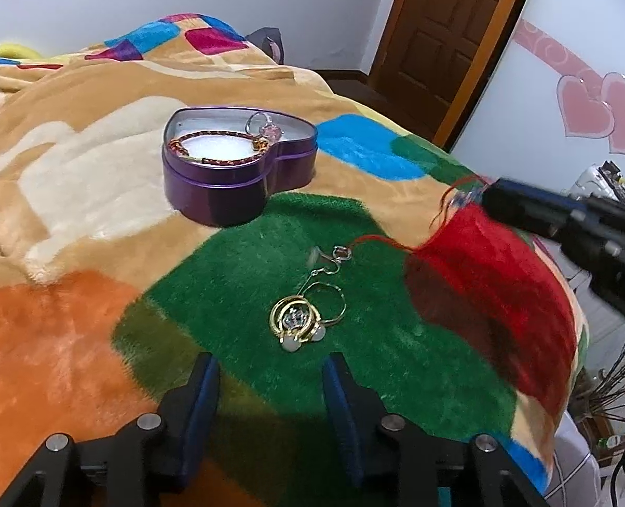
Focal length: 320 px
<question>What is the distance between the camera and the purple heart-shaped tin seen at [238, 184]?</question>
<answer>15.3 cm</answer>
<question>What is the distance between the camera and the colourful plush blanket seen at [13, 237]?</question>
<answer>12.6 cm</answer>
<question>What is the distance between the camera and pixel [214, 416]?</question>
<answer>9.4 cm</answer>
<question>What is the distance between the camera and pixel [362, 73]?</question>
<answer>199.1 cm</answer>
